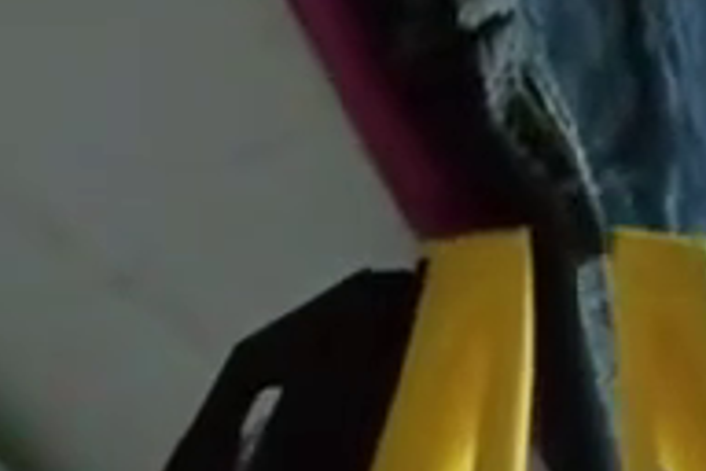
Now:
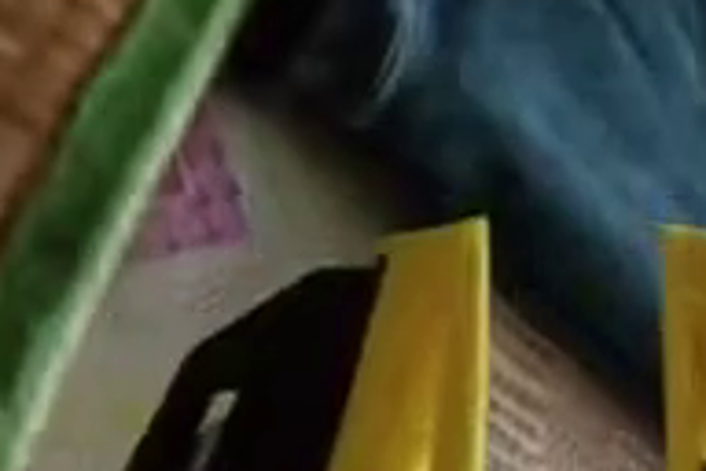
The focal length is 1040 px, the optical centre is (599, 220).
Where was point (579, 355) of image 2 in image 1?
out of view
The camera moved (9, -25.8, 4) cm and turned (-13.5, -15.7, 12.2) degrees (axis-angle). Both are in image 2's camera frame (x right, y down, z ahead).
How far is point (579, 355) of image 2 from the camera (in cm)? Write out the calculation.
Same point in image 1: out of view, so can't triangulate
Estimated depth: about 25.2 cm
